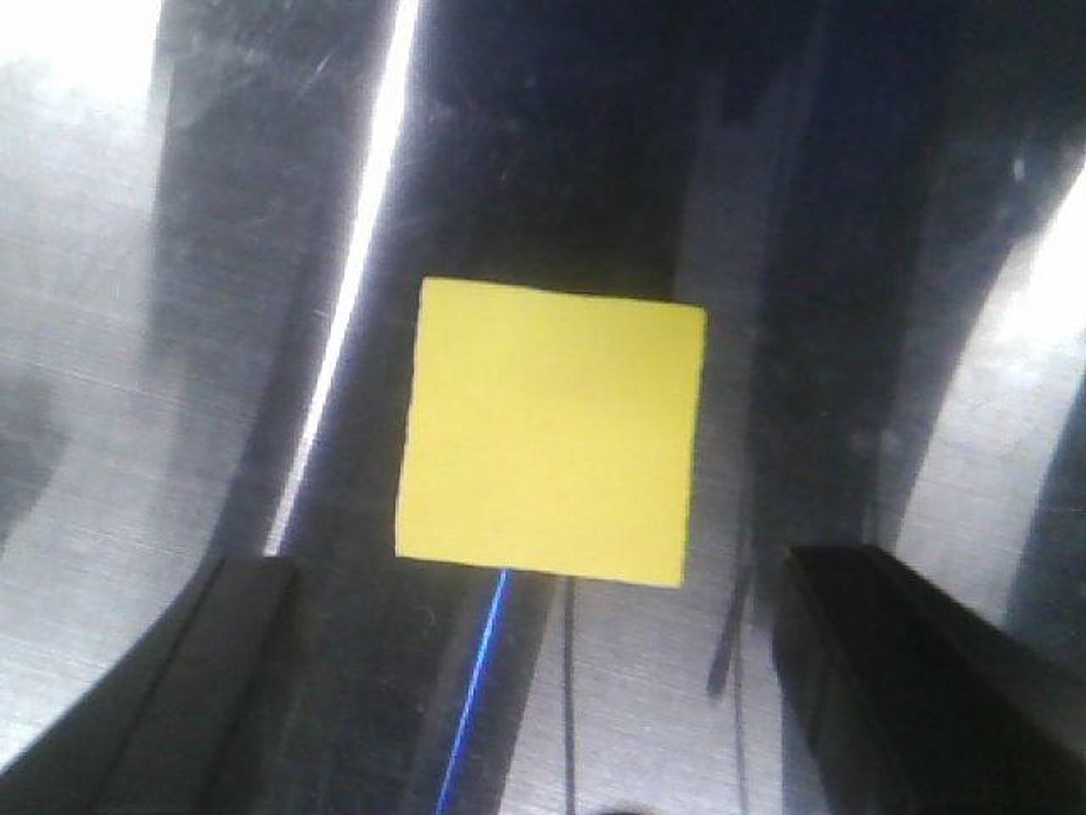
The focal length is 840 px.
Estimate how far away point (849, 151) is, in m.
0.236
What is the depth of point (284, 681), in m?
0.097
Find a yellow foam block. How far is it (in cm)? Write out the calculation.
Location: (548, 454)
Opposite edges: (409, 415), (691, 447)
Size in pixels = √((691 − 409)² + (447 − 415)²) = 284 px
True size ≈ 6.0 cm
Depth = focal length × true size / size in pixels = 840 × 6.0 / 284 = 17.7 cm
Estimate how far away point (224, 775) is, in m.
0.075
